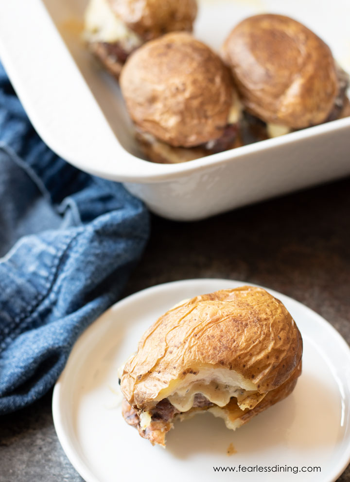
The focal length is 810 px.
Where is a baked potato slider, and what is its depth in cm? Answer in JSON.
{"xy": [212, 362], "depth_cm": 37.3}
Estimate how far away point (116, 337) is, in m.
0.452
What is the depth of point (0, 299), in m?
0.462
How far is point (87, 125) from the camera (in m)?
0.470
